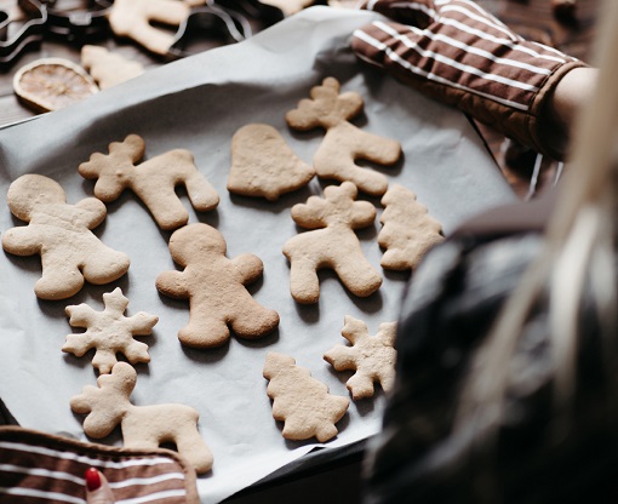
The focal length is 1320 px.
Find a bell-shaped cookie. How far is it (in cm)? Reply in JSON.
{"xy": [264, 164], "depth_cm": 93.3}
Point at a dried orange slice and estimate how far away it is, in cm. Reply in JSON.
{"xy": [52, 84], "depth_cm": 97.5}
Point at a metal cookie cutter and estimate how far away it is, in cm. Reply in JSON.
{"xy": [209, 27], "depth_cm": 102.8}
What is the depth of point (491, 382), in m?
0.523
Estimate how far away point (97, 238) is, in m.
0.890
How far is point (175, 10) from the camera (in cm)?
103.0
